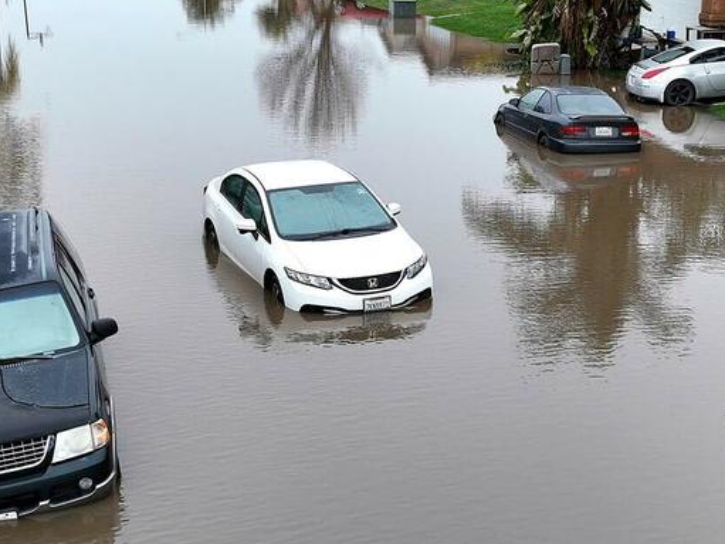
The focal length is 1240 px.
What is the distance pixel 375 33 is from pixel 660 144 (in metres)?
22.9

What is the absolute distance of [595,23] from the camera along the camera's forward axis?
34.3 meters

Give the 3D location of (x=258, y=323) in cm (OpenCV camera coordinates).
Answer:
(-114, 56, 1372)

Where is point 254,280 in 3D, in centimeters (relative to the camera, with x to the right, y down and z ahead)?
(-131, 10, 1511)

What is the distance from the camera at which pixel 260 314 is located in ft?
45.9

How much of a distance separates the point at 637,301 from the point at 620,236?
122 inches

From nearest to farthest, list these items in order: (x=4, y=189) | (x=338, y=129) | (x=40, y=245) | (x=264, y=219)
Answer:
(x=40, y=245) → (x=264, y=219) → (x=4, y=189) → (x=338, y=129)

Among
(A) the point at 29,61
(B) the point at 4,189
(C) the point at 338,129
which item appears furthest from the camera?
(A) the point at 29,61

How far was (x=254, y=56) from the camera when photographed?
3813cm

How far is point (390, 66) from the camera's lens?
119ft

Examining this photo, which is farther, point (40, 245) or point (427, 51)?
point (427, 51)

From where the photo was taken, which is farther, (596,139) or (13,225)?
(596,139)

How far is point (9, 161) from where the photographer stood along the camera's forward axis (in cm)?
2225

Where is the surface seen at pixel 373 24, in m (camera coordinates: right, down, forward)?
(0.45, -9.69, 48.99)

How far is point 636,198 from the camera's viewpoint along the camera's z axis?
19.7 metres

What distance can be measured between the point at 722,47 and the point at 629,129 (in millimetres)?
7538

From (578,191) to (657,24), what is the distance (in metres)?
22.5

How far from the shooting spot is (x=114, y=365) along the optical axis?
1240 centimetres

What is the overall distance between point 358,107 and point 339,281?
15.3 m

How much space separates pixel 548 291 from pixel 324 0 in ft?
156

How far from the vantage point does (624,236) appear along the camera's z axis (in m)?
17.5

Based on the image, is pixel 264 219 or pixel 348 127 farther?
pixel 348 127

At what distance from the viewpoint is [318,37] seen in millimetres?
43716
